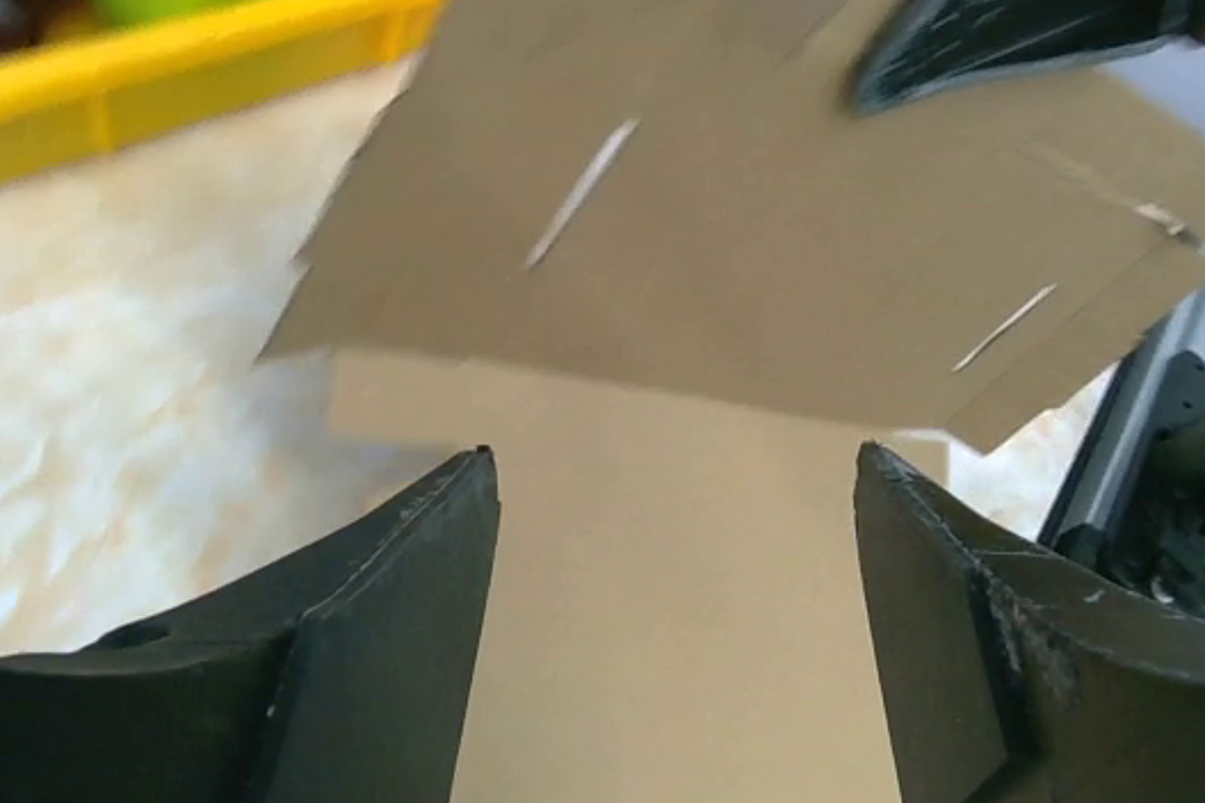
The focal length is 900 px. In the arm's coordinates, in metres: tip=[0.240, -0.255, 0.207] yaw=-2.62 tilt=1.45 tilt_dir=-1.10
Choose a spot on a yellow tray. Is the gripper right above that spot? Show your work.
Yellow tray: at (12, 115)
Spot straight below the gripper: (451, 693)
Error right in the picture ≈ -0.168 m
Error up in the picture ≈ 0.141 m
Picture right, in the arm's axes = (cos(yaw), sin(yaw)) = (cos(-2.62), sin(-2.62)) = (-0.867, -0.498)
Picture up, in the arm's axes = (-sin(yaw), cos(yaw)) = (0.498, -0.867)
Move = error right × picture right + error up × picture up = -0.168 × (-0.867, -0.498) + 0.141 × (0.498, -0.867) = (0.216, -0.039) m
Goal = tip + move = (0.240, -0.255) + (0.216, -0.039) = (0.456, -0.294) m
Length of the move = √(0.216² + (-0.039)²) = 0.219 m
Lined up (within 0.02 m)? 0.219 ≥ 0.02, so no
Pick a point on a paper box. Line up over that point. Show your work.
Paper box: at (621, 256)
Spot straight below the gripper: (451, 693)
Error right in the picture ≈ 0.006 m
Error up in the picture ≈ 0.087 m
Picture right, in the arm's axes = (cos(yaw), sin(yaw)) = (cos(-2.62), sin(-2.62)) = (-0.867, -0.498)
Picture up, in the arm's axes = (-sin(yaw), cos(yaw)) = (0.498, -0.867)
Move = error right × picture right + error up × picture up = 0.006 × (-0.867, -0.498) + 0.087 × (0.498, -0.867) = (0.038, -0.078) m
Goal = tip + move = (0.240, -0.255) + (0.038, -0.078) = (0.278, -0.333) m
Length of the move = √(0.038² + (-0.078)²) = 0.087 m
Lined up already (within 0.02 m)? 0.087 ≥ 0.02, so no
